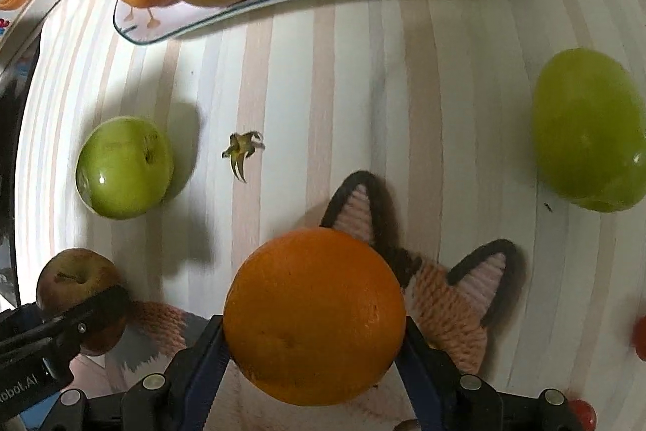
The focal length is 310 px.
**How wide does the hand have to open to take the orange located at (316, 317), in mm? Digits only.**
58

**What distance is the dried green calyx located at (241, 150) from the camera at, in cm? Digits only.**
14.2

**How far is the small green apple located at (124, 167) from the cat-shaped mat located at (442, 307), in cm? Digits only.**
15.2

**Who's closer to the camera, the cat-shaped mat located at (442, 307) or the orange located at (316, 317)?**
orange

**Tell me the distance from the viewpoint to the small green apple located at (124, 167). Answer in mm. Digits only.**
117

